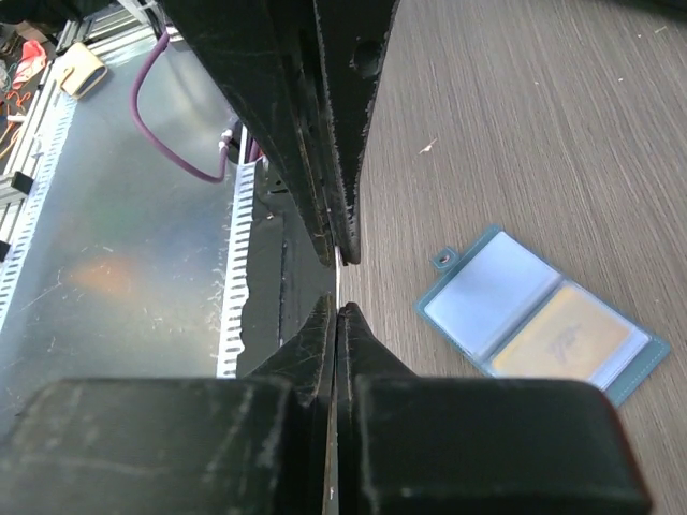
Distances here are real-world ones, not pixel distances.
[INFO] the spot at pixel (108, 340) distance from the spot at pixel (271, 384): 0.51m
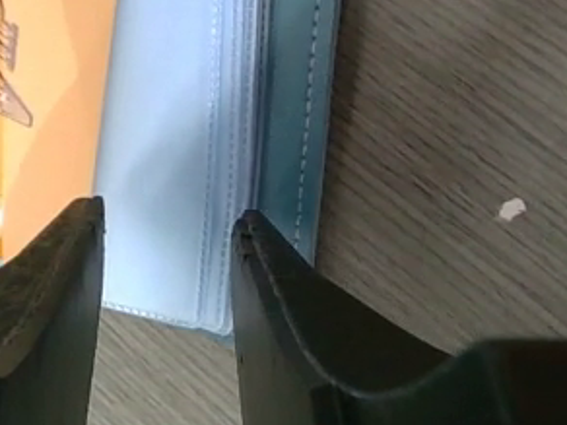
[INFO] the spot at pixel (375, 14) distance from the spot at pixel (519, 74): 0.03m
